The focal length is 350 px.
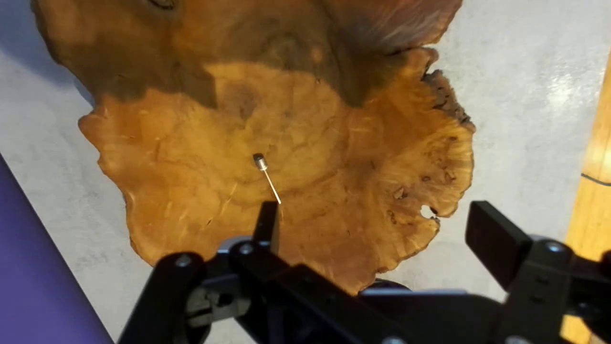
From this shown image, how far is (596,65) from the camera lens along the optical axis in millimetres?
255

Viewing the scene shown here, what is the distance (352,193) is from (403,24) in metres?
0.118

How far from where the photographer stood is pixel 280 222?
27.1cm

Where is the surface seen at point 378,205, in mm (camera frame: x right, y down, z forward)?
(51, 23, 251)

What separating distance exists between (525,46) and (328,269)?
21.2 centimetres

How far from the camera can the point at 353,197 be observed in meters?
0.257

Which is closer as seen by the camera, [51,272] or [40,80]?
[40,80]

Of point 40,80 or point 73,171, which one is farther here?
point 73,171

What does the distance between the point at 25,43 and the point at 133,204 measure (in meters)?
0.120

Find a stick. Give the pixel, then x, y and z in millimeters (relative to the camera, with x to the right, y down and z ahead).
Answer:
(262,164), at (-32, -7, 252)

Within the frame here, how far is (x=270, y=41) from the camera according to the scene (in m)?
0.220

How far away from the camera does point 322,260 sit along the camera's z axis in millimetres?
266

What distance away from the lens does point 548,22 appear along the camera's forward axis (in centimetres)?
23.9

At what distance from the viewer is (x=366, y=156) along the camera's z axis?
0.813ft

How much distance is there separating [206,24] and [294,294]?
17.4cm

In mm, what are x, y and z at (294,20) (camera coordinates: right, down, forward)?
(-8, -94, 214)

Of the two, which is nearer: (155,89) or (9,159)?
(155,89)

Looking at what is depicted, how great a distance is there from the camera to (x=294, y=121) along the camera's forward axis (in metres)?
0.245
